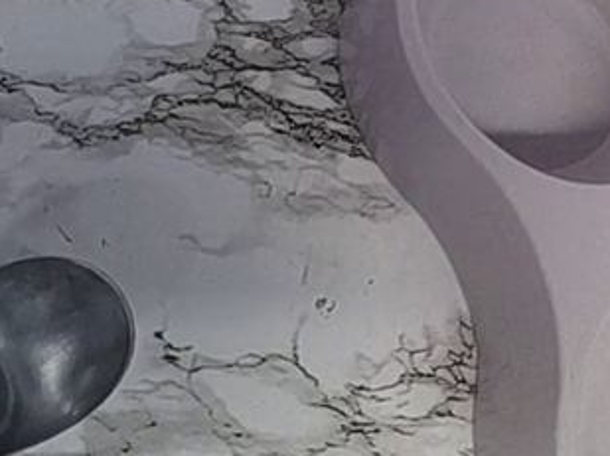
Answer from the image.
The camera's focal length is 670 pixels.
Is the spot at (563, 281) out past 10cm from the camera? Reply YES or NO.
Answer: YES.
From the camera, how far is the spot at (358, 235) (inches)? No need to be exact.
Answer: 10in.
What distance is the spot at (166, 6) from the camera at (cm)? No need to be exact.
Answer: 27cm.
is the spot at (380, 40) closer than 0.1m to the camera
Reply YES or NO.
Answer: NO.
